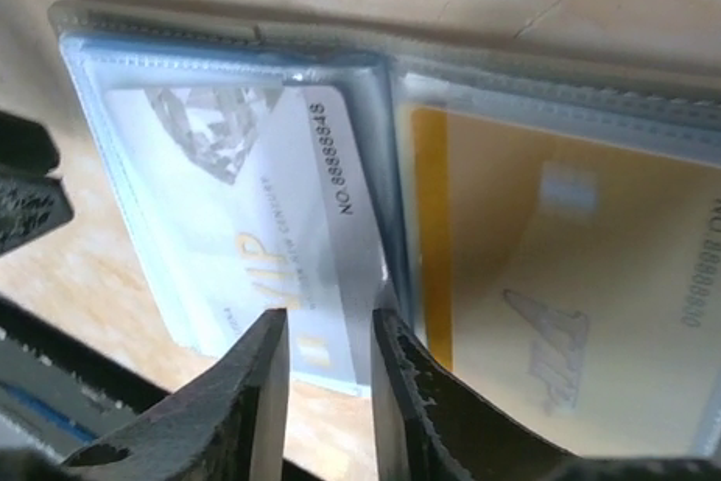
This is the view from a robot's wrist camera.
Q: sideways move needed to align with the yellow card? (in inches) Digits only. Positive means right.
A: +1.7
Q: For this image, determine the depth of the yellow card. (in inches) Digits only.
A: 4.3
